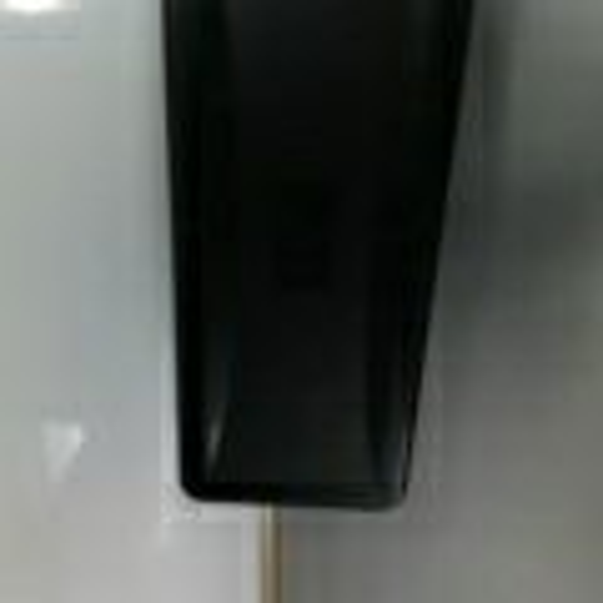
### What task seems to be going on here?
It isn't clear from this one blurry view what task is being done.

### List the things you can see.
I can see a long dark object, a pale grey surface behind it, a thin tan strip and a small light triangular mark.

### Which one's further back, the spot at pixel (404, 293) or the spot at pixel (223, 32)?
The spot at pixel (404, 293).

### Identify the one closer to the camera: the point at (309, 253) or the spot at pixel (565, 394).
The point at (309, 253).

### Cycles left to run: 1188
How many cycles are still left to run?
There are 1188 cycles left to run.

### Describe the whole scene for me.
A long, dark shape with rounded corners comes down from the top of a blurry picture and narrows toward its lower end. Behind it is a plain, pale grey background that gets darker on the right. A thin tan strip shows below the dark shape, and there is a bright spot in the top left corner.

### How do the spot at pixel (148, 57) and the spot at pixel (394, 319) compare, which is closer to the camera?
The spot at pixel (394, 319).

